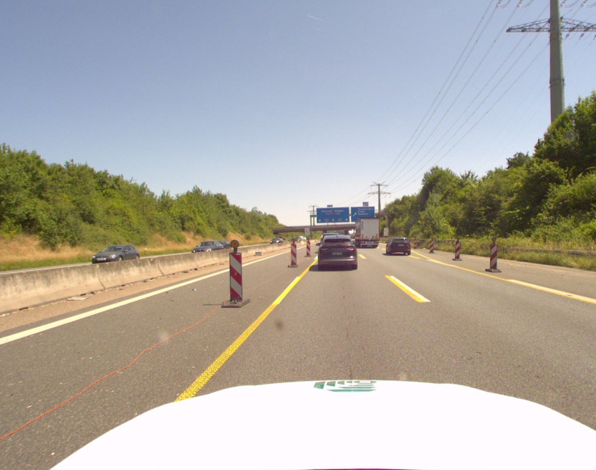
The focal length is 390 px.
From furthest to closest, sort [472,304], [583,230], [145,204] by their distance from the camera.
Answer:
[145,204] → [583,230] → [472,304]

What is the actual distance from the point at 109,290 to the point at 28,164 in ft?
131

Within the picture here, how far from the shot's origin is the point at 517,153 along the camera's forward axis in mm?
43818

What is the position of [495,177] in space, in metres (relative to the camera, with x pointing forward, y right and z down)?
(44.73, 24.19, -6.93)

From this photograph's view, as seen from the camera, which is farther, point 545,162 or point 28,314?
point 545,162

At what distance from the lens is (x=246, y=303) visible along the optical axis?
9077 mm

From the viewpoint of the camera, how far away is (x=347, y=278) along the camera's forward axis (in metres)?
14.0

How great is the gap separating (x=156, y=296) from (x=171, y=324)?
3.81 metres

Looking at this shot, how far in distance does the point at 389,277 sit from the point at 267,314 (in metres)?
7.32

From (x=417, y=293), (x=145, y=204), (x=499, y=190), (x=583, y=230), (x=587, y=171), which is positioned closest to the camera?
(x=417, y=293)

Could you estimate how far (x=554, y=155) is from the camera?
29.0 metres

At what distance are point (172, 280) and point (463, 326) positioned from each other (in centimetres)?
1122

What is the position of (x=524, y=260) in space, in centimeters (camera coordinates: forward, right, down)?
(2168, 1359, 152)

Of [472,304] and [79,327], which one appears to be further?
[472,304]

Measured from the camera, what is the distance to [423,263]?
21.2m

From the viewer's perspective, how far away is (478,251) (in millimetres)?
29186

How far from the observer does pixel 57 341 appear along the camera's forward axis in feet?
20.3

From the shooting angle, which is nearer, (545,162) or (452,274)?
(452,274)

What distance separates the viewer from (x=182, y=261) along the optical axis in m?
18.7

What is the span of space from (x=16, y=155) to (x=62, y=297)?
138 ft

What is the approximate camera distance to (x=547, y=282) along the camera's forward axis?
11.7m

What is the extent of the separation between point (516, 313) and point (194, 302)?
7114 mm

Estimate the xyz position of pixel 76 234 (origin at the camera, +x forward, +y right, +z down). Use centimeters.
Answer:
(4508, -2370, -6)
